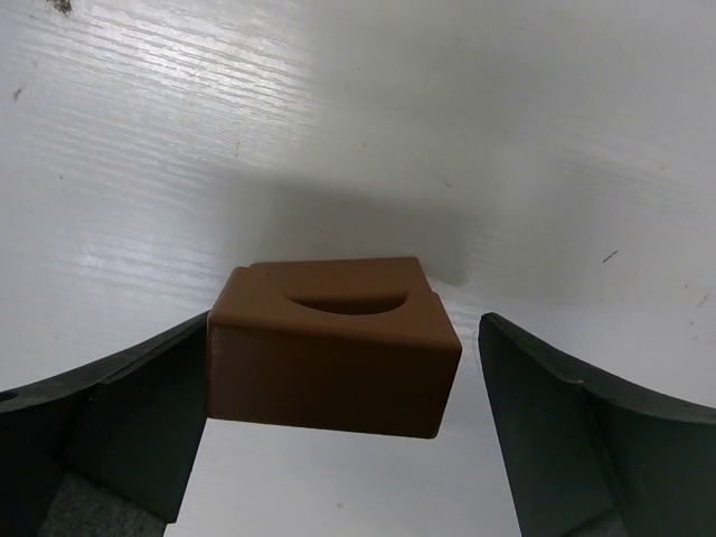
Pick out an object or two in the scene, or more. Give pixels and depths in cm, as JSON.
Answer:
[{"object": "wood block", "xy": [337, 358], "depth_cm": 10.7}]

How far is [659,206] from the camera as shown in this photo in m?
0.155

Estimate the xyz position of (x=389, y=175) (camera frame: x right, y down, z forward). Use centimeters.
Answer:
(0.7, -3.0, 14.6)

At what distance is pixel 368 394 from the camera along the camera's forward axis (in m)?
0.110

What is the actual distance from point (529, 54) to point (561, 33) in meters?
0.011

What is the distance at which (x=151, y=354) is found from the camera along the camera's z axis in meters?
0.102

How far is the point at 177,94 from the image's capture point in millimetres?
133

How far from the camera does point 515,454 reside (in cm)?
11.3

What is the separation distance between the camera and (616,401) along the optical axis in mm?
74

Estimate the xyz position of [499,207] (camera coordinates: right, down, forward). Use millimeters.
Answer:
(46, -20, 152)

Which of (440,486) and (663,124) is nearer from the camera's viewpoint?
(663,124)

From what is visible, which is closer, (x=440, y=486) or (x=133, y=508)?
(x=133, y=508)

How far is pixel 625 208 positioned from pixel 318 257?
0.363 feet

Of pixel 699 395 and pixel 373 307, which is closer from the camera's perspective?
pixel 373 307

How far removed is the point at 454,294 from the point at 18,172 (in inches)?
5.99

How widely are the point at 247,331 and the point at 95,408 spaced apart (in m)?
0.035

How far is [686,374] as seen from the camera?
18.6 centimetres

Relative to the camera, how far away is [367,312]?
0.127 meters
